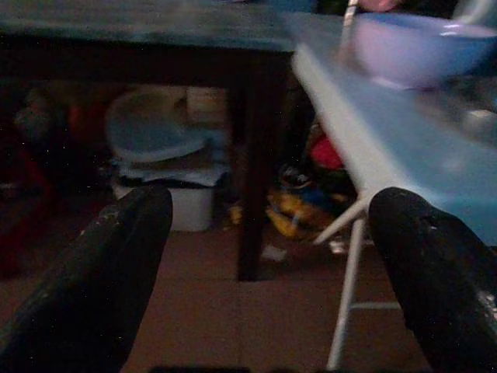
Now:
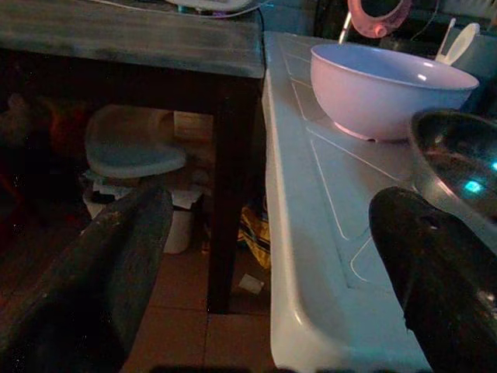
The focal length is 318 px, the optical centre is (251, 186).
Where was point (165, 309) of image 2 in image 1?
[197, 282]
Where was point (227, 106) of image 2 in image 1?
[260, 81]
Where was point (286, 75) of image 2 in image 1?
[314, 48]
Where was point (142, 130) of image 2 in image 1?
[158, 117]
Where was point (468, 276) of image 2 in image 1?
on the gripper
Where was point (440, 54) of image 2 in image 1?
[456, 15]
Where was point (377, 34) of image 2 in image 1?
[382, 7]
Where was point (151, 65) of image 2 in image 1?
[192, 46]
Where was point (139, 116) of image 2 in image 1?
[153, 103]
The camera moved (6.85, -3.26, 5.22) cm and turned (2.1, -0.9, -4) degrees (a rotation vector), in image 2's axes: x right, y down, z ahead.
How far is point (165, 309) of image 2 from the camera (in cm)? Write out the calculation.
In image 1: (197, 282)
Lens distortion: small
With the camera's turn undone = (197, 282) rotated by (-2.1, 0.9, 4) degrees = (195, 291)
Shift in x = 195 - 165 = 30 px
Pixels from centre = 195 - 251 = -56 px
Depth = (focal length * move right - pixels from centre * move ahead) / shift = (318 * 6.85 - (-56) * 5.22) / 30 = (2178.3 - (-292.32)) / 30 = 2470.62 / 30 = 82.4 cm
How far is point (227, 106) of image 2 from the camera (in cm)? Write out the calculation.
In image 1: (260, 81)
Lens distortion: small
With the camera's turn undone = (260, 81) rotated by (-2.1, 0.9, 4) degrees = (272, 95)
Shift in x = 272 - 227 = 45 px
Pixels from centre = 272 - 251 = 21 px
Depth = (focal length * move right - pixels from centre * move ahead) / shift = (318 * 6.85 - 21 * 5.22) / 45 = (2178.3 - 109.62) / 45 = 2068.68 / 45 = 46.0 cm
